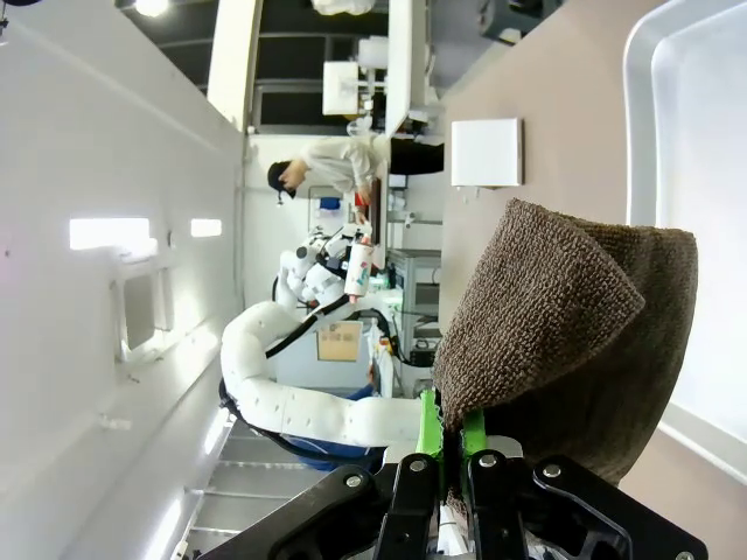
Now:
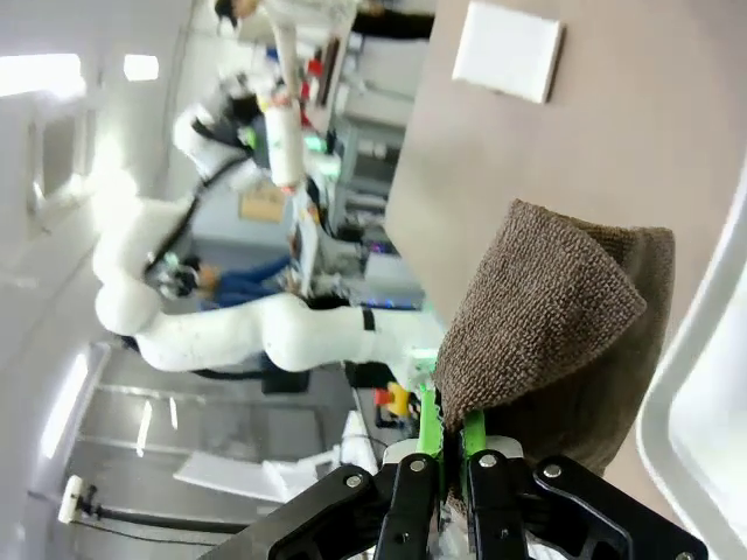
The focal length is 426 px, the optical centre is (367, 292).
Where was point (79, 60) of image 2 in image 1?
[148, 222]
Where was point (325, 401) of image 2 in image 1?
hidden
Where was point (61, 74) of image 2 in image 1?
[133, 235]
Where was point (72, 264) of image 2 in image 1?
[161, 413]
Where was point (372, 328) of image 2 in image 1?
hidden
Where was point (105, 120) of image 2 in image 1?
[179, 278]
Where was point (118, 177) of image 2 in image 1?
[198, 333]
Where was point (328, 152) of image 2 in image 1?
[391, 286]
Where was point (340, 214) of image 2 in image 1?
[410, 341]
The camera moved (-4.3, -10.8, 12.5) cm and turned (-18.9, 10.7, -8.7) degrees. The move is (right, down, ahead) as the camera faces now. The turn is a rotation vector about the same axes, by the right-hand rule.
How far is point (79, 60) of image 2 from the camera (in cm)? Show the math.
In image 1: (148, 222)
Lens distortion: too large to triangulate
Estimated depth ≈ 212.7 cm
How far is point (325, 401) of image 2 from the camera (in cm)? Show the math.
In image 1: hidden, so can't triangulate
Estimated depth ≈ 381.4 cm
